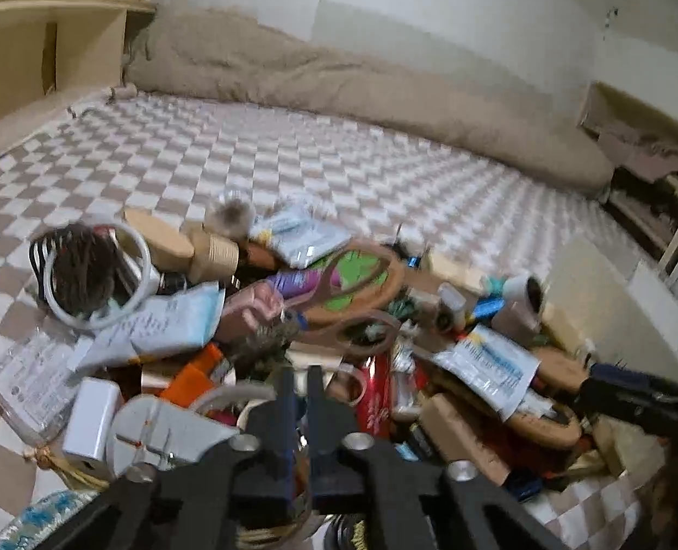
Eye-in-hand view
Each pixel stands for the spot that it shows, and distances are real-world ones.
- point-to-point distance the spot at pixel <509, 79>–the spot at pixel <539, 172>: 48.8 centimeters
- depth at the spot at pixel <509, 79>: 116.0 centimeters
- nearer to lens (the spot at pixel <398, 101> / the spot at pixel <237, 505>): the spot at pixel <237, 505>
- farther from camera (the spot at pixel <384, 299> vs the spot at pixel <434, 90>): the spot at pixel <434, 90>
- distance between the spot at pixel <398, 101> and the spot at pixel <237, 505>: 107.7 centimeters
- the spot at pixel <539, 172> camera distance: 105.4 centimeters
- range to the spot at pixel <513, 164>: 104.1 centimeters
